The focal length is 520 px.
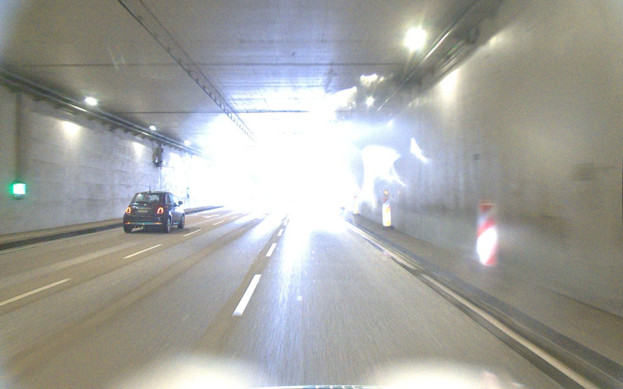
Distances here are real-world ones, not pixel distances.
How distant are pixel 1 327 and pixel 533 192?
24.8 feet

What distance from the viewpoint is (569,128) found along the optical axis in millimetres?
7139

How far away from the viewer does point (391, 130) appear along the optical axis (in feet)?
68.4

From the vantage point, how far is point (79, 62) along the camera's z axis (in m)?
14.8

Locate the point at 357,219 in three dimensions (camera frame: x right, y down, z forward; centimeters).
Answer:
(198, 133, 2560)

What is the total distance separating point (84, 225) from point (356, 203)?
1583 centimetres

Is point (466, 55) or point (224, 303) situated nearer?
point (224, 303)

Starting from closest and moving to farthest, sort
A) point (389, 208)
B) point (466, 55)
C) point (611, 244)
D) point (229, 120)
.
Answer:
point (611, 244) → point (466, 55) → point (389, 208) → point (229, 120)

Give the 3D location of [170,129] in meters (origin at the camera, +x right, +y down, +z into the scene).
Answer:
(-8.56, -3.48, 30.66)

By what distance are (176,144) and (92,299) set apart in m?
31.0

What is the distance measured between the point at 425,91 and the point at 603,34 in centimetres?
880

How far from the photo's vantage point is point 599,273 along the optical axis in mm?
6435

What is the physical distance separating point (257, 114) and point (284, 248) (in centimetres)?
1333

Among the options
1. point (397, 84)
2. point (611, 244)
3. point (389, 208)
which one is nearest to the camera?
point (611, 244)

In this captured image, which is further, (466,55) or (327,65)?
(327,65)

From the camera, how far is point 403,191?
19.1 meters

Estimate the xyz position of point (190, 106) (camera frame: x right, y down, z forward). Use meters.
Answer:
(-5.52, -3.55, 22.98)

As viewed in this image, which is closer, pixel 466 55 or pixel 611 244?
pixel 611 244

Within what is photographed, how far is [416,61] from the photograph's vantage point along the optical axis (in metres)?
14.6

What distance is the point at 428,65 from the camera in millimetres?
14103

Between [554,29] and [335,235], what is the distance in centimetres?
1145

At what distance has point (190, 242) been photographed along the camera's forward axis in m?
15.6

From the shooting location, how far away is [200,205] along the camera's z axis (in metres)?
45.5
